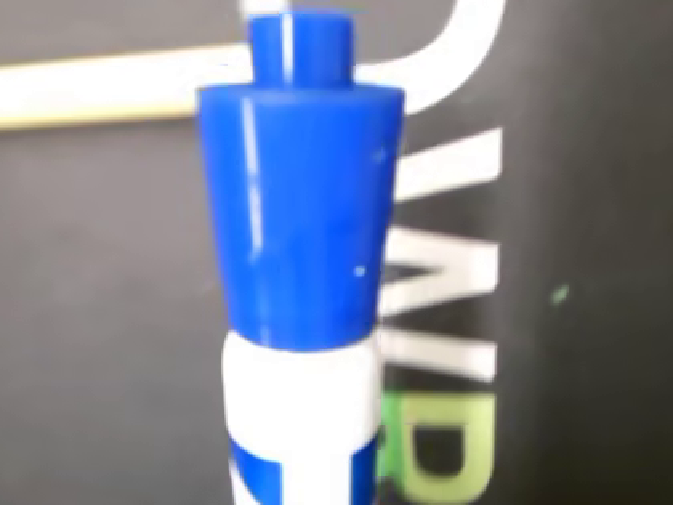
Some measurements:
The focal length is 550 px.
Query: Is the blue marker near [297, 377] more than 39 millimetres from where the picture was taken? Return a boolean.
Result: true
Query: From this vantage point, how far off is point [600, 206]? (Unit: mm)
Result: ~97 millimetres
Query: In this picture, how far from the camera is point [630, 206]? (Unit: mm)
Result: ~97 millimetres
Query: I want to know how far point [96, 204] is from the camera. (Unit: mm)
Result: ~107 millimetres
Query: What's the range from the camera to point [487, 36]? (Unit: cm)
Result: ~8.9 centimetres
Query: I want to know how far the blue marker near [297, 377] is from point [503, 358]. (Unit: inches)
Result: ~2.4 inches
